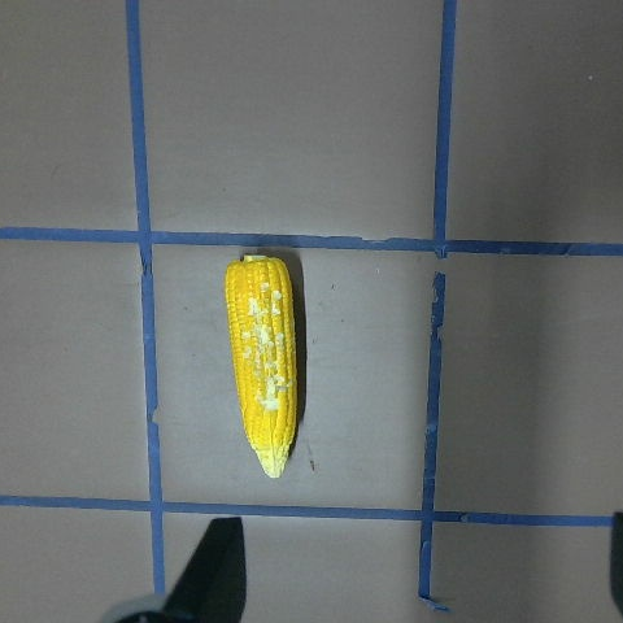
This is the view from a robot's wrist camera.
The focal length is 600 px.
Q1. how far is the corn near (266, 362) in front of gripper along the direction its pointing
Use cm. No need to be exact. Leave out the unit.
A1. 30

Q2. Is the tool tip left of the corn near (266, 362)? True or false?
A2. false

